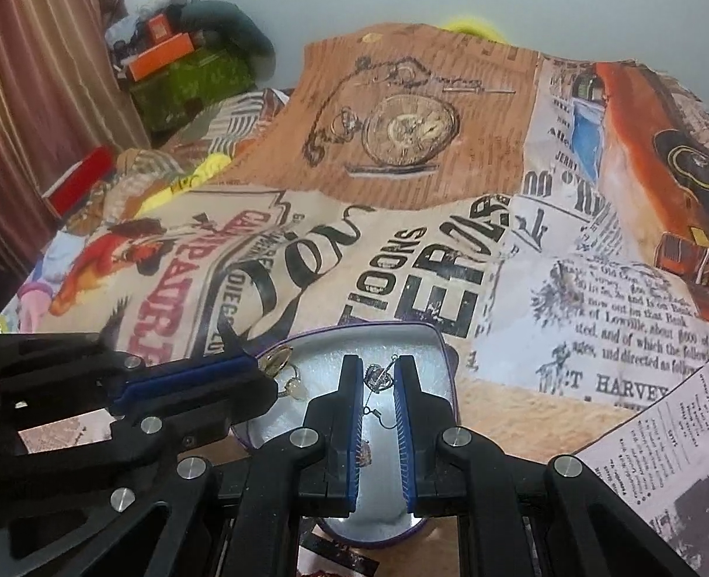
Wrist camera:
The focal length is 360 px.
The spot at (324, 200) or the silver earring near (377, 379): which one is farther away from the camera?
The spot at (324, 200).

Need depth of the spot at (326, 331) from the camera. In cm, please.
About 16.6 centimetres.

